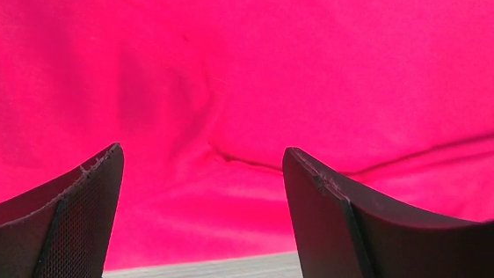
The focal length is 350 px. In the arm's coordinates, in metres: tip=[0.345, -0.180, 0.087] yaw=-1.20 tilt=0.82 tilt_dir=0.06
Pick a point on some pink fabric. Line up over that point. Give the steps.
Pink fabric: at (209, 34)
Where the gripper would land: (171, 128)
Gap right in the picture ≈ 0.025 m
Gap up in the picture ≈ 0.058 m
Picture right, in the arm's axes = (cos(yaw), sin(yaw)) = (cos(-1.20), sin(-1.20)) = (0.362, -0.932)
Picture up, in the arm's axes = (-sin(yaw), cos(yaw)) = (0.932, 0.362)
Move = gap right * picture right + gap up * picture up = 0.025 * (0.362, -0.932) + 0.058 * (0.932, 0.362) = (0.063, -0.002) m
Target = tip + move = (0.345, -0.180) + (0.063, -0.002) = (0.408, -0.182) m
Length of the move = sqrt(0.063^2 + (-0.002)^2) = 0.063 m
Lined up before the move (within 0.02 m)? 0.063 >= 0.02, so no
